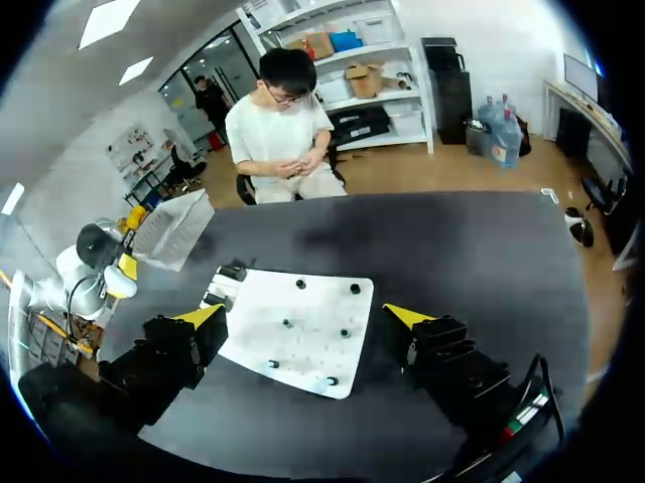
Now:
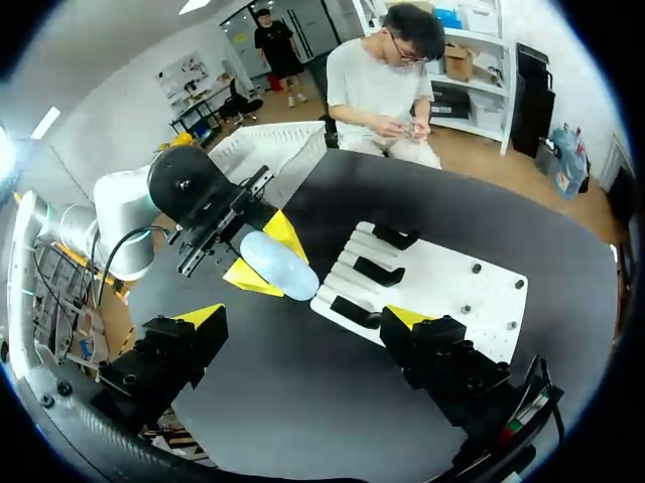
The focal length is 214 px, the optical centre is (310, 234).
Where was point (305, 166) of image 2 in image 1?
[195, 232]
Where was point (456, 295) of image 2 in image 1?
[283, 313]
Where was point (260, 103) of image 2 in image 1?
[204, 165]
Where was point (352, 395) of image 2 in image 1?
[216, 401]
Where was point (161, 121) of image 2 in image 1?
[116, 195]
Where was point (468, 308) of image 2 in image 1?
[289, 323]
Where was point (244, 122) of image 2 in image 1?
[190, 187]
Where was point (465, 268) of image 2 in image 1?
[293, 287]
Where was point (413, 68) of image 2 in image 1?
[301, 107]
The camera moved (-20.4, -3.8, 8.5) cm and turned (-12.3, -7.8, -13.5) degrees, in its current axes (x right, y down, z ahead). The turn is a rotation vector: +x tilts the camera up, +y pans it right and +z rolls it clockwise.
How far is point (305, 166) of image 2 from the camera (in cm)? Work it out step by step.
In image 1: (195, 232)
Lens distortion: too large to triangulate
Depth by eye ≈ 45.0 cm
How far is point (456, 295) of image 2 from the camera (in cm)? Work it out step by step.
In image 1: (283, 313)
Lens distortion: too large to triangulate
Depth by eye ≈ 22.2 cm
